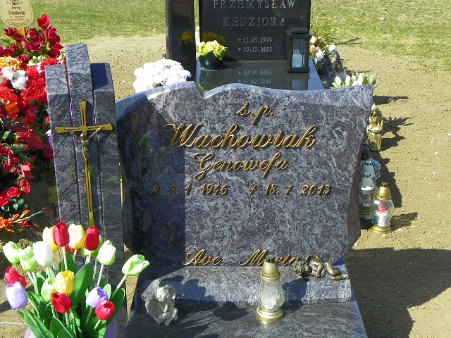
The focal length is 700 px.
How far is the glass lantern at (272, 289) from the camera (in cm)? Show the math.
Edge pixels: (273, 255), (267, 324)
True size ≈ 20.4 cm
Size in pixels = √((273 - 267)² + (324 - 255)²) = 69 px
Distance = focal length · true size / size in pixels = 700 · 20.4 / 69 = 207.0 cm
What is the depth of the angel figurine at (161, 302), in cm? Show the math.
Edge pixels: (166, 284), (166, 326)
True size ≈ 12.4 cm
Size in pixels = 326 - 284 = 42 px
Distance = focal length · true size / size in pixels = 700 · 12.4 / 42 = 206.7 cm
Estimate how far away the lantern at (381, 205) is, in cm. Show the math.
Edge pixels: (386, 182), (378, 233)
True size ≈ 23.5 cm
Size in pixels = √((386 - 378)² + (233 - 182)²) = 52 px
Distance = focal length · true size / size in pixels = 700 · 23.5 / 52 = 316.3 cm
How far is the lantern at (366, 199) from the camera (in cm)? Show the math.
Edge pixels: (367, 172), (367, 220)
True size ≈ 23.0 cm
Size in pixels = 220 - 172 = 48 px
Distance = focal length · true size / size in pixels = 700 · 23.0 / 48 = 335.4 cm
